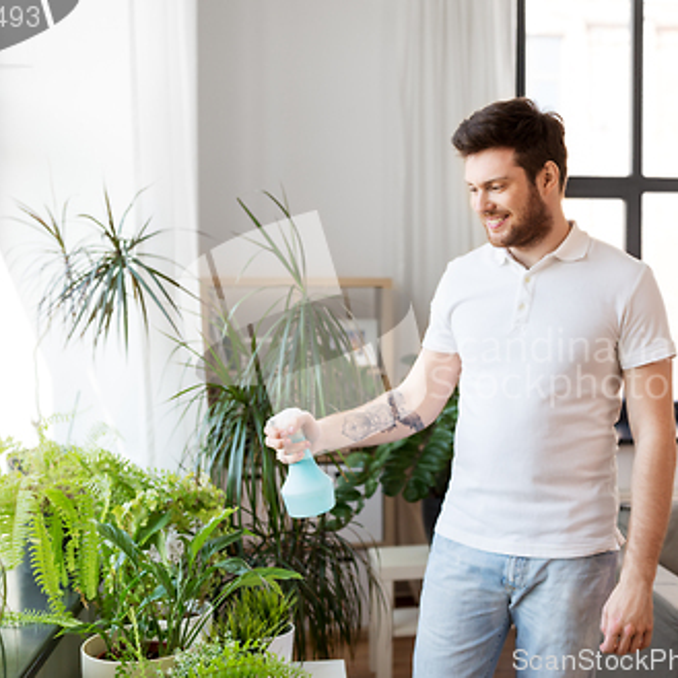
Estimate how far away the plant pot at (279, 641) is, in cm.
149.9
